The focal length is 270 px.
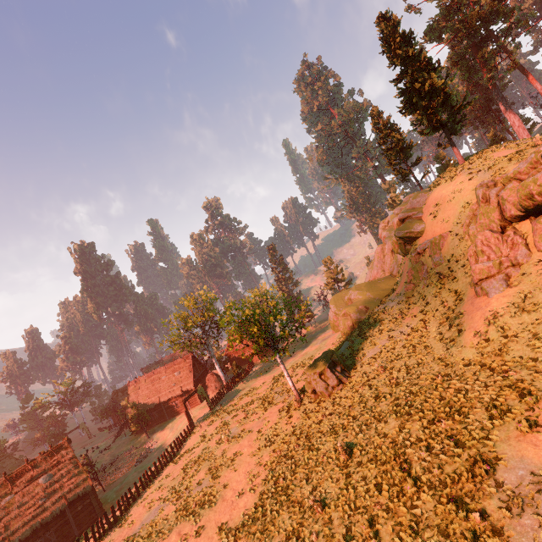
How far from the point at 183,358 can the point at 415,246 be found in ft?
136

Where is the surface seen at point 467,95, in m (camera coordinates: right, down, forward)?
(17.37, -15.57, 24.02)

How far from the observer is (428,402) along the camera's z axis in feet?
43.9

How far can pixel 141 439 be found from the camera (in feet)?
140

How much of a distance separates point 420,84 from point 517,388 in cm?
2572

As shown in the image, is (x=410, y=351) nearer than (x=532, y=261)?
No

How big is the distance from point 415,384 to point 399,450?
4.17 m

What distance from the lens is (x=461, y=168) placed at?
78.8ft

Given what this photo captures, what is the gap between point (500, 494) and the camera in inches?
336

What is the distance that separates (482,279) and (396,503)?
12.8m

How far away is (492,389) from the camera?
11680mm

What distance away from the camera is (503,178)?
1719 centimetres

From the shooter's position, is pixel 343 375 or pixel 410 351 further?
pixel 343 375

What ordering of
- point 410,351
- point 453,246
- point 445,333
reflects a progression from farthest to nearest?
point 453,246, point 410,351, point 445,333

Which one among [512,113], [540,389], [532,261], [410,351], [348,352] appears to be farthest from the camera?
[512,113]

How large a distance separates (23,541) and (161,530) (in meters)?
16.5

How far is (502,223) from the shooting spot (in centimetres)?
1716

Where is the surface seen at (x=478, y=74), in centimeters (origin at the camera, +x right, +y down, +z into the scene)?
(3295, -3133, 4312)

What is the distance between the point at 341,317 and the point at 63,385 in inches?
2636

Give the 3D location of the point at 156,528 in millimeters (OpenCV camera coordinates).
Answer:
(-7715, 17336, 18219)

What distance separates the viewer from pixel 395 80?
27031mm

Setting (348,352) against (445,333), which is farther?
(348,352)

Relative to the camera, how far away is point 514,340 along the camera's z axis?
12734 millimetres
